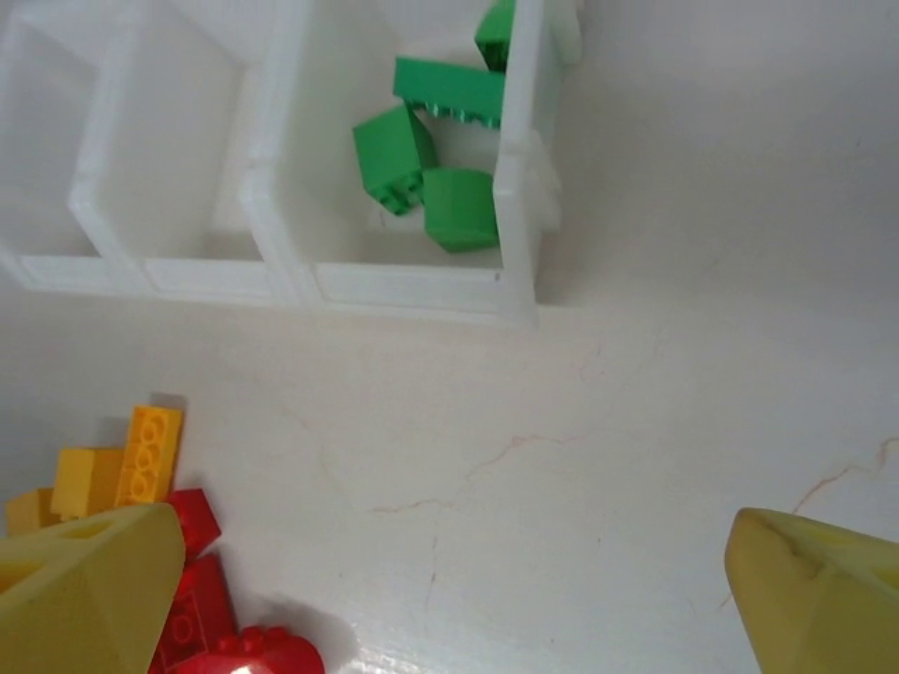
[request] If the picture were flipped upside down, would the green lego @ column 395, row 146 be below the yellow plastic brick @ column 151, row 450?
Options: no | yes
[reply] yes
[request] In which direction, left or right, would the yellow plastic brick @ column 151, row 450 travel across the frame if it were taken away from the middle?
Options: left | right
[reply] left
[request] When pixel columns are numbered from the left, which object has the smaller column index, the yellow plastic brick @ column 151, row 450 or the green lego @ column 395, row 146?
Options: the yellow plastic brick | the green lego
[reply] the yellow plastic brick
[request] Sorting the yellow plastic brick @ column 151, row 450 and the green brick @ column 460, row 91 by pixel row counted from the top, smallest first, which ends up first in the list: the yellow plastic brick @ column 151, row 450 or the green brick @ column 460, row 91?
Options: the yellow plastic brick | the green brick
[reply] the green brick
